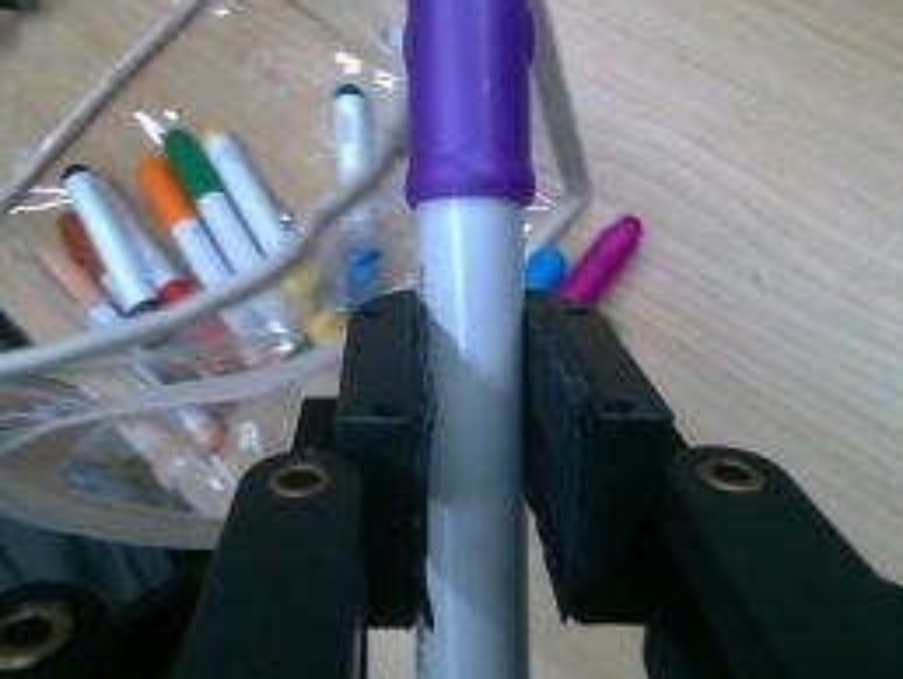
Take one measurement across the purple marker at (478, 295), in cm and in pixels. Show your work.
Physical size ~ 1.4 cm
Opposite edges: (421, 295), (523, 295)
Apparent size = 523 - 421 = 102 px
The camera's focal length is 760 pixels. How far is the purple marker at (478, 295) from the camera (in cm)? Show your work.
Depth = focal length * physical size / apparent size = 760 * 1.4 / 102 = 10.4 cm
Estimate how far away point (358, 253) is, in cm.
34.1
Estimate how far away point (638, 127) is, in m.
0.341
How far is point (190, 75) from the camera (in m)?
0.404
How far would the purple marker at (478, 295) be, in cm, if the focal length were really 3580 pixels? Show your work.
Depth = focal length * physical size / apparent size = 3580 * 1.4 / 102 = 49.1 cm
